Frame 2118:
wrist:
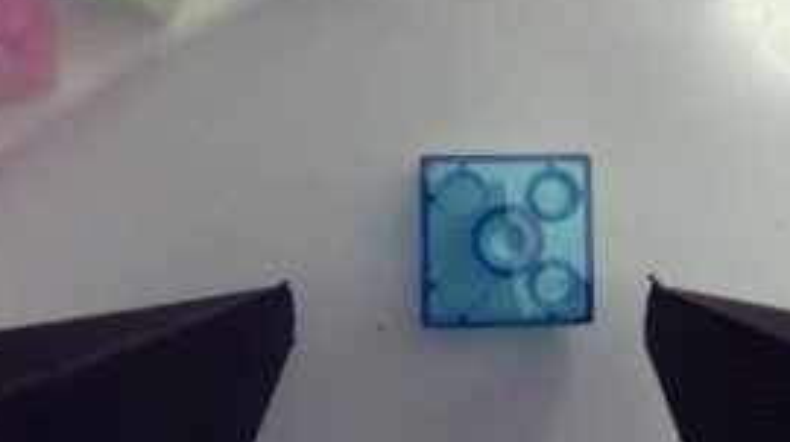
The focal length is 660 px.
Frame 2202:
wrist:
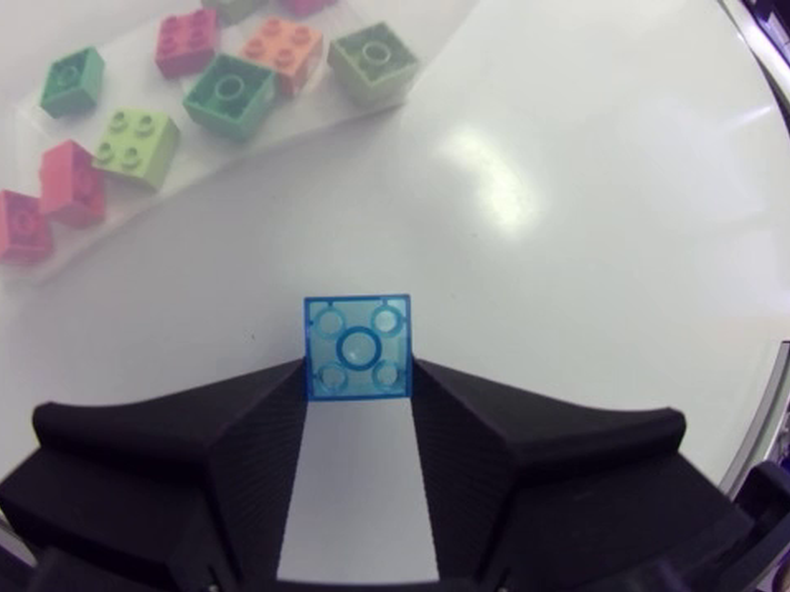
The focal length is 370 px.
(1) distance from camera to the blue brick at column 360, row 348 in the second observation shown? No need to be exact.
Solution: about 105 mm
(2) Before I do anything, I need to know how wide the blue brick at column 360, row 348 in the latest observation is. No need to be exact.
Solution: about 30 mm
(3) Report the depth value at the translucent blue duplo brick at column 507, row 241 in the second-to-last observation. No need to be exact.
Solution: about 116 mm
